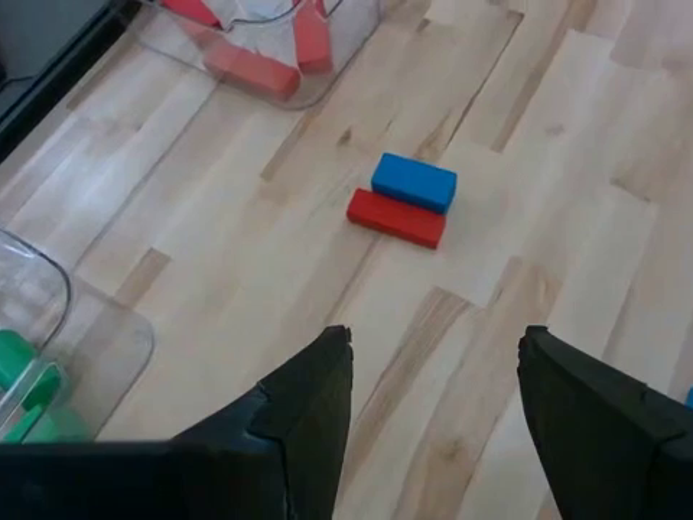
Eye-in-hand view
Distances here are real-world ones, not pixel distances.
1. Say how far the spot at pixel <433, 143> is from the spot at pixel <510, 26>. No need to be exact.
15 centimetres.
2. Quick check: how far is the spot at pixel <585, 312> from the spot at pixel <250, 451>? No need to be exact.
32 centimetres.
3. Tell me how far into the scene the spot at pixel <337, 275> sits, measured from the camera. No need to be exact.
37 centimetres.
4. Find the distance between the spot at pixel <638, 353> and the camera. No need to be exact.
30 centimetres.
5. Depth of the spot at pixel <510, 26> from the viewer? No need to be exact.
43 centimetres.
